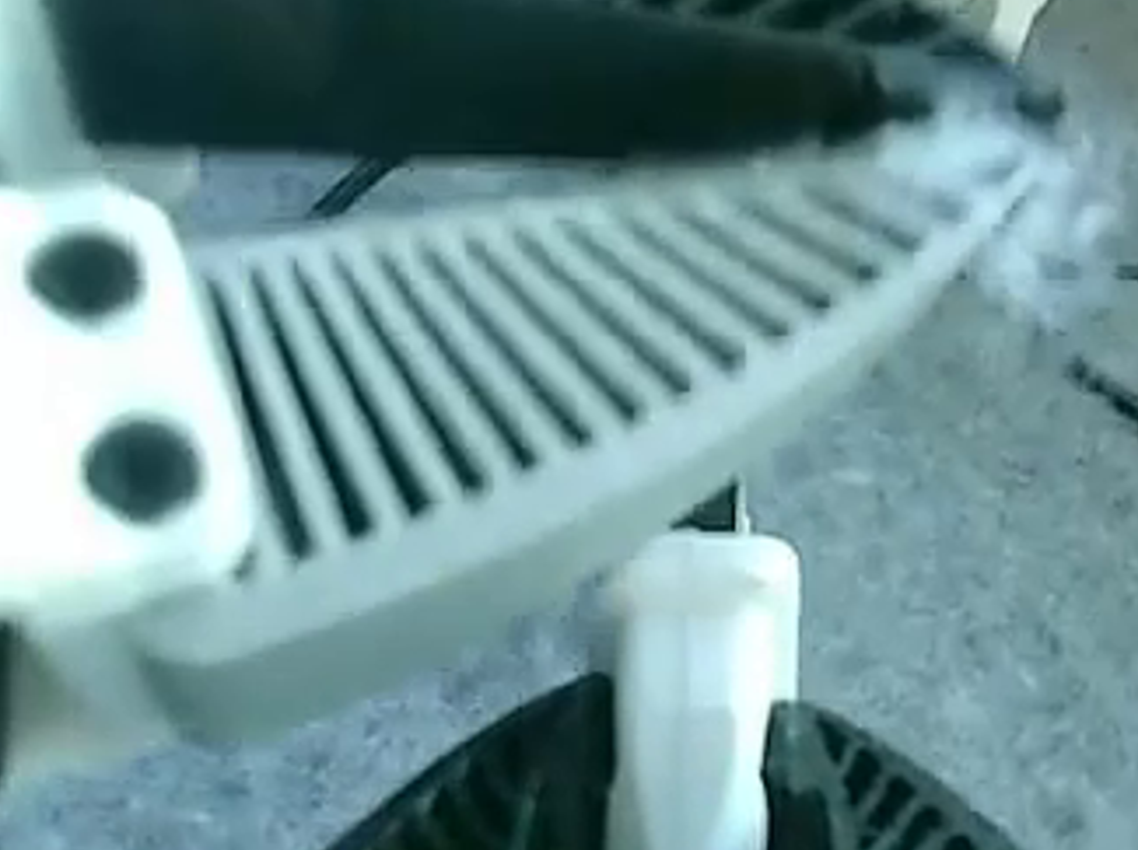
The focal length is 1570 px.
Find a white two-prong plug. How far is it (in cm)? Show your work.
Position in the image: (684, 676)
Edge pixels: (607, 843), (764, 845)
Apparent size = √((764 − 607)² + (845 − 843)²) = 157 px
Actual size ≈ 1.1 cm
Distance from the camera = focal length × actual size ÷ apparent size = 1570 × 1.1 ÷ 157 = 11.0 cm
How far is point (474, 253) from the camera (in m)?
0.094
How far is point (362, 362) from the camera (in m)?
0.088
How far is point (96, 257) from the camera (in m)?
0.081
